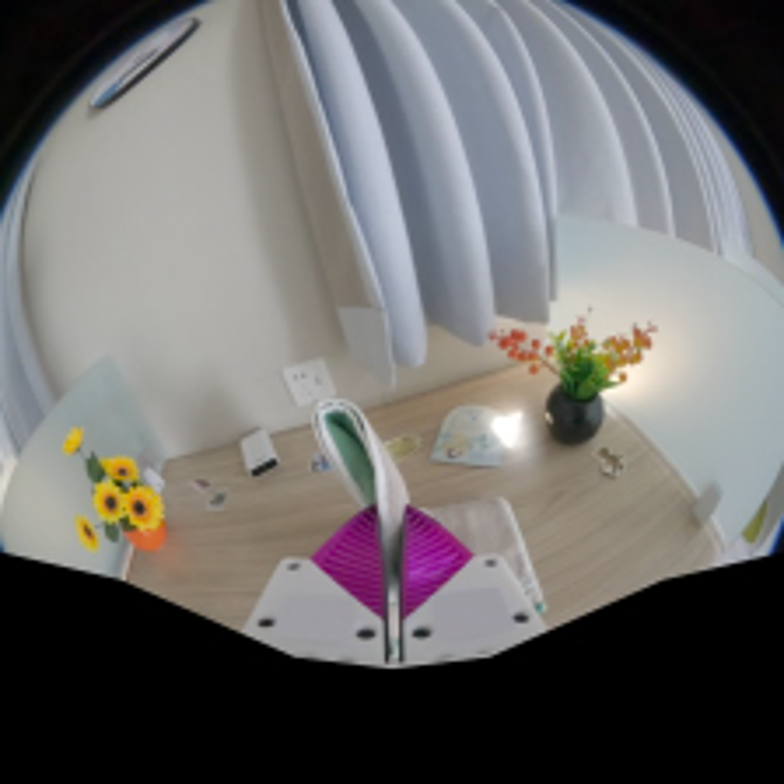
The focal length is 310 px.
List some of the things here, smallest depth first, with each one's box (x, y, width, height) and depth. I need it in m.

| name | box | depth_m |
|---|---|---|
| small sticker | [595, 448, 31, 32] | 0.375 |
| orange berry plant | [490, 315, 168, 84] | 0.377 |
| black vase | [546, 385, 60, 59] | 0.401 |
| small sticker | [206, 490, 22, 21] | 0.484 |
| small sticker | [385, 434, 39, 28] | 0.526 |
| small sticker | [308, 452, 24, 20] | 0.530 |
| white box | [242, 430, 38, 46] | 0.550 |
| white wall socket | [284, 360, 52, 46] | 0.587 |

